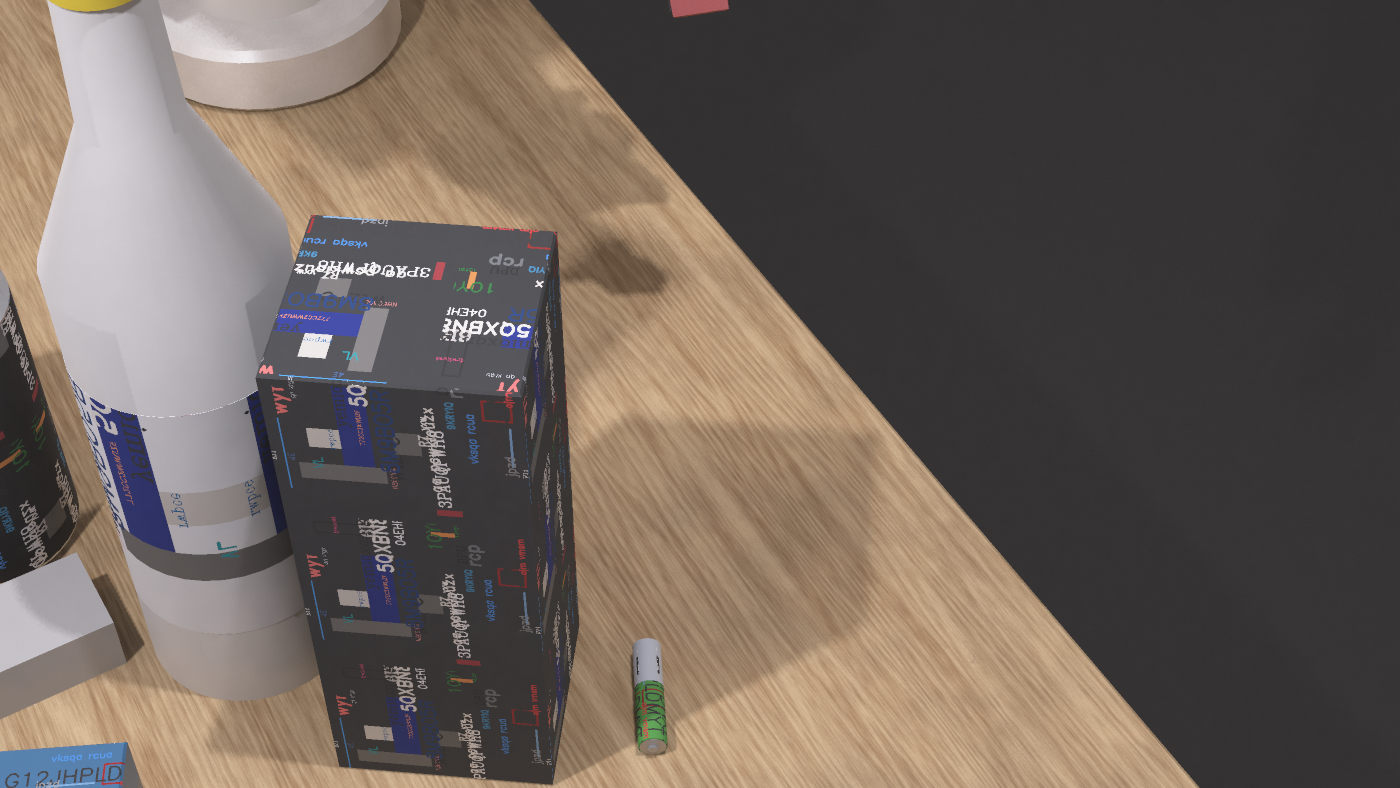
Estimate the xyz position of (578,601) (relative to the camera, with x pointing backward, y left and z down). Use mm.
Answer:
(-759, 46, 78)

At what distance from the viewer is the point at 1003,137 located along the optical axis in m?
2.159

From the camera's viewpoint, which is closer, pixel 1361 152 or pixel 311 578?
pixel 311 578

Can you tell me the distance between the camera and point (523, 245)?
60.4 centimetres

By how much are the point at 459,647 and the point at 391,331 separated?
12.3cm

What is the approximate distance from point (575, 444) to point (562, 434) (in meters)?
0.157

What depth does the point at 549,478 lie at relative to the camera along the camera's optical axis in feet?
2.077

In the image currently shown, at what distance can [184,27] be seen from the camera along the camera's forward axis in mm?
949

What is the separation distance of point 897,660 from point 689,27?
1.634 meters

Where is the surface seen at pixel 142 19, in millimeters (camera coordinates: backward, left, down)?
(-548, 152, -102)

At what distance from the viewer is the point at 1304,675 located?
5.491 feet

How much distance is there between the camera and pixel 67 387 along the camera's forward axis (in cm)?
83.4

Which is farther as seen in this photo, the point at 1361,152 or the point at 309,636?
the point at 1361,152

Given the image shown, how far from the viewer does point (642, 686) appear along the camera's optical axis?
72.1 cm

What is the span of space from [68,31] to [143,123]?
34 mm

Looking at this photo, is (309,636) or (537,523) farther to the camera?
(309,636)

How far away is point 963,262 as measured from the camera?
79.57 inches
